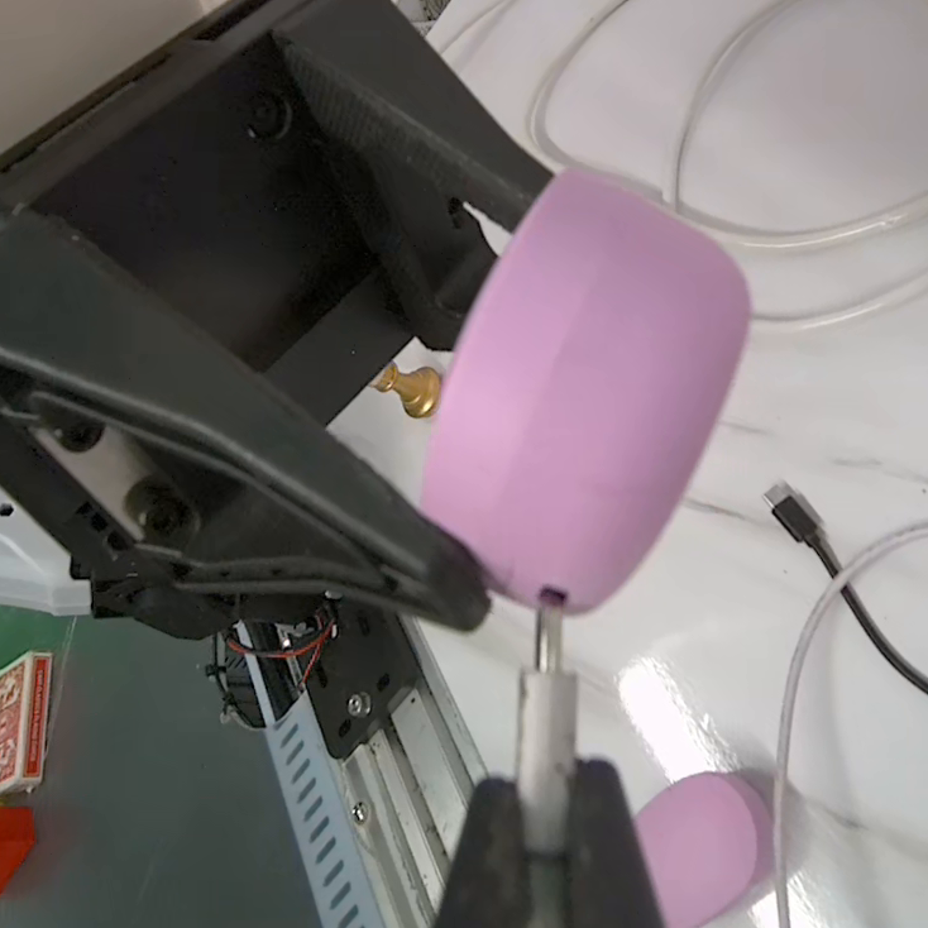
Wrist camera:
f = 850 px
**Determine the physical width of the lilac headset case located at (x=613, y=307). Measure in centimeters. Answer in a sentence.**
The width across the lilac headset case located at (x=613, y=307) works out to 3 centimeters.

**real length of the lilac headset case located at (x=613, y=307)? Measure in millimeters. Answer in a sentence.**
Based on the photo, the length of the lilac headset case located at (x=613, y=307) is estimated at 41 millimeters.

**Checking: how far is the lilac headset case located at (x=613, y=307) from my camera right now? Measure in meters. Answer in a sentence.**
The lilac headset case located at (x=613, y=307) has a depth from the camera of 0.08 meters.

